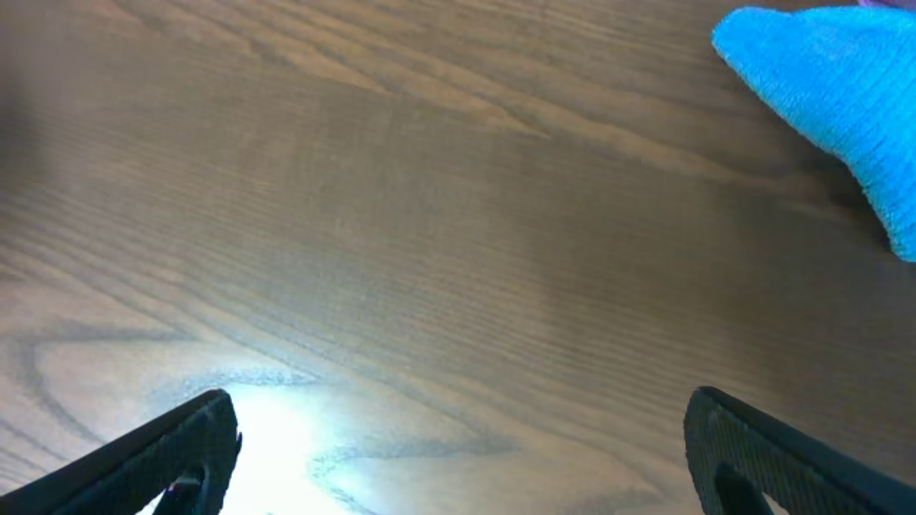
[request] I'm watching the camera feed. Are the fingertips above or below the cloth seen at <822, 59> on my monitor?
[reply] Below.
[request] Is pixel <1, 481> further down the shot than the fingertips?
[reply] Yes.
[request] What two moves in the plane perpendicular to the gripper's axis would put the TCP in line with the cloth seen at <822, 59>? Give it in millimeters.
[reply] 205 millimeters right, then 64 millimeters up.
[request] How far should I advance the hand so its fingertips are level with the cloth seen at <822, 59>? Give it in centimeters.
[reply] Approximately 21.0 centimeters.
